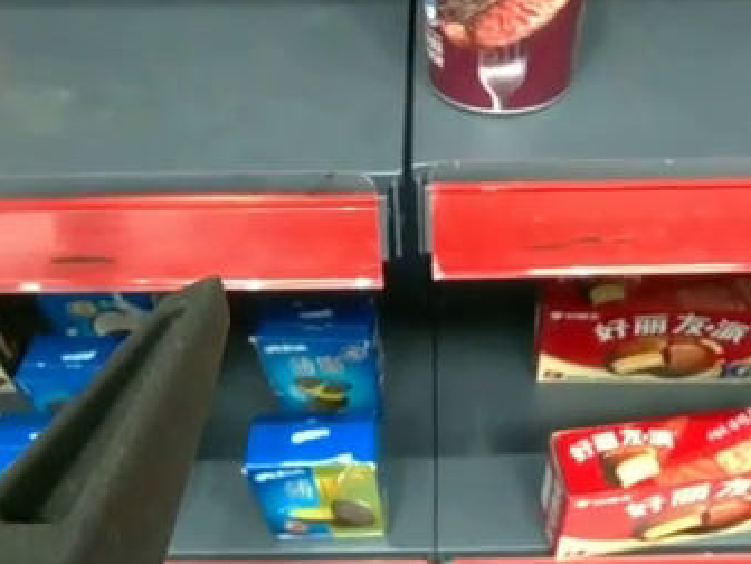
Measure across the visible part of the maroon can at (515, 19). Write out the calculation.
Physical size ≈ 6.3 cm
Edges: (423, 19), (580, 19)
Size in the image = 580 − 423 = 157 px
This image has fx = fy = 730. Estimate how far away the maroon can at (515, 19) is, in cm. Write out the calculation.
Depth = focal length × physical size ÷ size in the image = 730 × 6.3 ÷ 157 = 29.3 cm
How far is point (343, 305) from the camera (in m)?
0.589
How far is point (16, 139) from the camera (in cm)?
31.1
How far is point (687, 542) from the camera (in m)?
0.590
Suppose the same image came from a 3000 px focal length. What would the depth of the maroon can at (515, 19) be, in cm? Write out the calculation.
Depth = focal length × physical size ÷ size in the image = 3000 × 6.3 ÷ 157 = 120.4 cm
